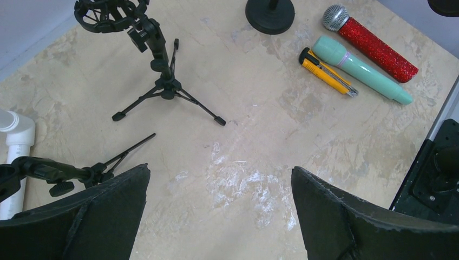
### Camera's-eye view: which sideways move, right or left, would risk hitting the teal microphone?
A) left
B) right
B

### If a grasp were aimed at the exact centre of this view, on which side of the teal microphone would the gripper close, right or left?
A) right
B) left
B

